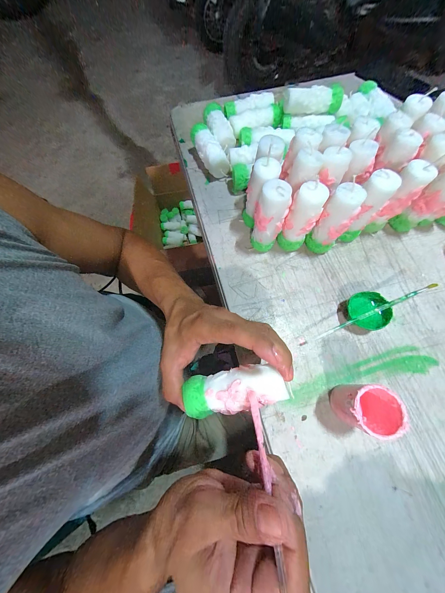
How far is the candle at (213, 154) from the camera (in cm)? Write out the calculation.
Endpoints: (195, 124), (224, 177)
Physical span ≈ 11.7 cm
Span in the image = √((224 − 195)² + (177 − 124)²) = 60 px
Focal length ≈ 210 px
Distance from the camera = focal length × physical span ÷ span in the image = 210 × 11.7 ÷ 60 = 41.0 cm
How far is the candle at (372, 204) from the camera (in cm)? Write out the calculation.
Endpoints: (395, 172), (338, 240)
Physical span ≈ 13.3 cm
Span in the image = √((395 − 338)² + (240 − 172)²) = 89 px
Distance from the camera = focal length × physical span ÷ span in the image = 210 × 13.3 ÷ 89 = 31.4 cm
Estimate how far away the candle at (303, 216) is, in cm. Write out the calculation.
Endpoints: (318, 181), (286, 251)
Physical span ≈ 11.3 cm
Span in the image = √((318 − 286)² + (251 − 181)²) = 77 px
Distance from the camera = focal length × physical span ÷ span in the image = 210 × 11.3 ÷ 77 = 30.8 cm
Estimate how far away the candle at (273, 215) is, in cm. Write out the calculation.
Endpoints: (281, 179), (257, 251)
Physical span ≈ 11.1 cm
Span in the image = √((281 − 257)² + (251 − 179)²) = 76 px
Distance from the camera = focal length × physical span ÷ span in the image = 210 × 11.1 ÷ 76 = 30.7 cm
